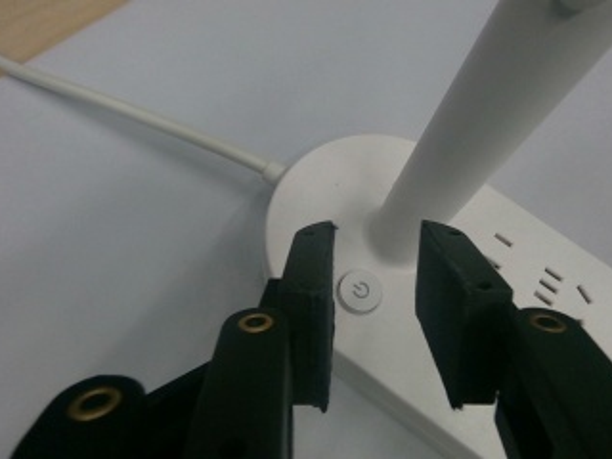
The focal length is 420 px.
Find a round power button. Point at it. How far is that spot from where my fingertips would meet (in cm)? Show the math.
Where the fingertips would meet: at (374, 257), depth ≈ 11.4 cm
Round power button: at (360, 291), depth ≈ 14.8 cm
Forward = object depth - fingertip depth = 14.8 - 11.4 = 3.4 cm
Right of the fingertips ≈ -0.2 cm
Down from the fingertips ≈ 1.4 cm
Total distance = √(forward² + right² + down²) = √(3.4² + (-0.2)² + 1.4²) = 3.7 cm
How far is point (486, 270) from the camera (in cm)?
7.9
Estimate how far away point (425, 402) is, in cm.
13.8
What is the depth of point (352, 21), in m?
0.256
